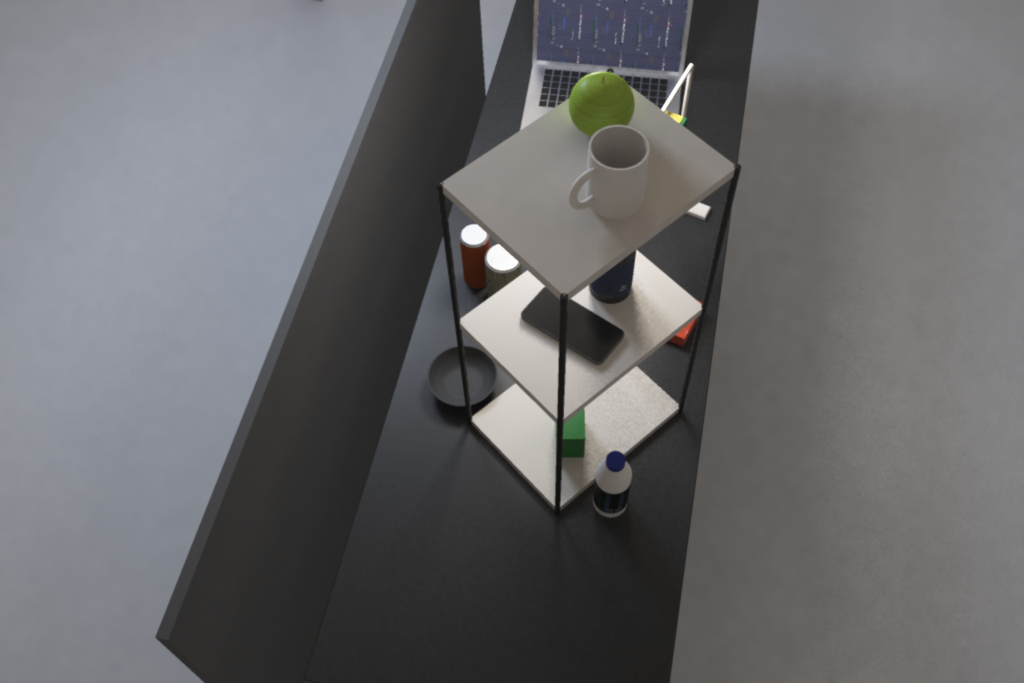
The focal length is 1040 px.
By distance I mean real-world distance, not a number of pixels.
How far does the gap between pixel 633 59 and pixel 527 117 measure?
26.6 cm

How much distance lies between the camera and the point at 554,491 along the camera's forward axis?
1.710 meters

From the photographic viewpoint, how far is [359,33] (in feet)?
11.096

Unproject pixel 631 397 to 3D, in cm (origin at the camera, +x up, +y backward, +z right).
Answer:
(-9.8, -180.0, 20.8)

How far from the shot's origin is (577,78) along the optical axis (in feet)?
7.283

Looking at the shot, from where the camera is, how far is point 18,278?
2.887 metres

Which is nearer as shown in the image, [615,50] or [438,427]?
[438,427]

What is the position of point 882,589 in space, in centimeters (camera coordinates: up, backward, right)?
(-56.5, -235.8, 84.4)

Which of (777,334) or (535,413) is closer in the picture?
(535,413)

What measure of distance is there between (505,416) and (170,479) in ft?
3.754

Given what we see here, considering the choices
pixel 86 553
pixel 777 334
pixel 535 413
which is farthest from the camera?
pixel 777 334

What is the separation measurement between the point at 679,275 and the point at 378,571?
78.1 cm

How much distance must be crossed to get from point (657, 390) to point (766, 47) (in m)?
1.895

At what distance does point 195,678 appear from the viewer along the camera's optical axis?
2.290 meters

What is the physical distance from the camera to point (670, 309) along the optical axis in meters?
1.528

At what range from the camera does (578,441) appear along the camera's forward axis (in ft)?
5.545

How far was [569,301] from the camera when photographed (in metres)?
1.530
